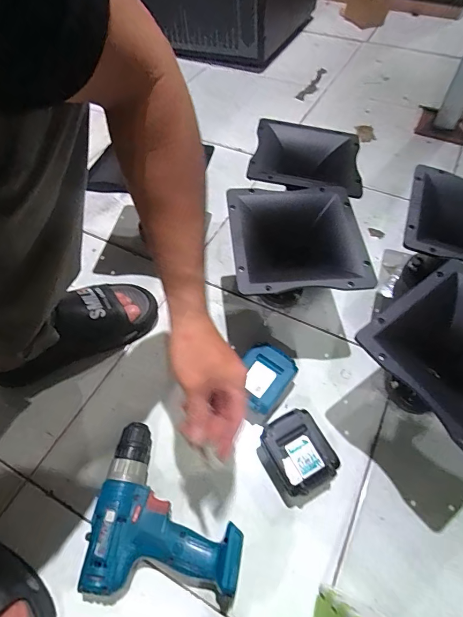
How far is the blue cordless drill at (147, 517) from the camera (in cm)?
43.8
